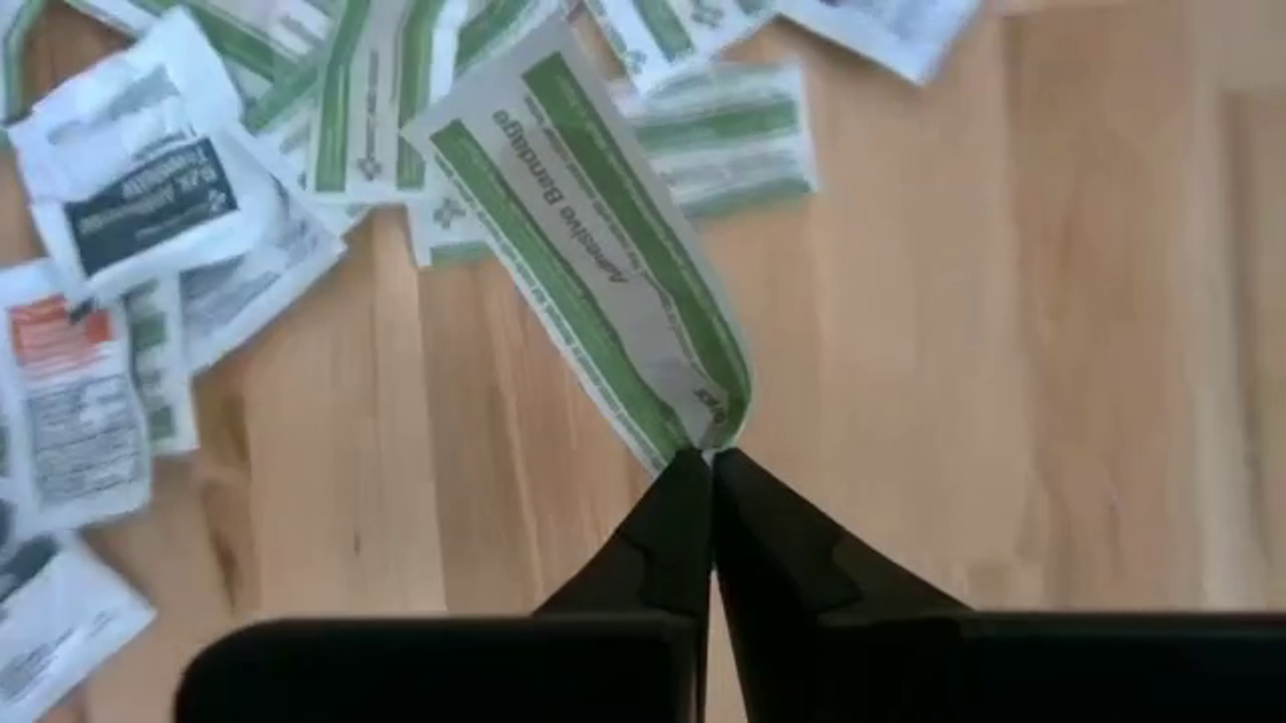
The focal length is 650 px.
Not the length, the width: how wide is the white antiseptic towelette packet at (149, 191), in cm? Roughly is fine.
About 5 cm
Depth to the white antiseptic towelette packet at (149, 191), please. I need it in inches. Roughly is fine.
About 6 in
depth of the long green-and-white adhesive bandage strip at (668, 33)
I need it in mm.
About 140 mm
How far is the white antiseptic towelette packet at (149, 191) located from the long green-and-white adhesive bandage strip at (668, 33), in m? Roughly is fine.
About 0.12 m
